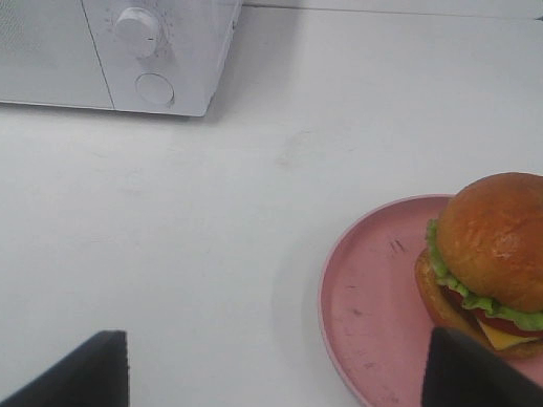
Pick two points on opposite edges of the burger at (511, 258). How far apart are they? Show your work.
Physical size: about 12.3 cm
Edge pixels: (511, 173), (511, 358)
Size in pixels = 358 - 173 = 185 px
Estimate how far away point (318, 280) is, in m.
0.41
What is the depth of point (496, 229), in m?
0.29
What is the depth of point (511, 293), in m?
0.30
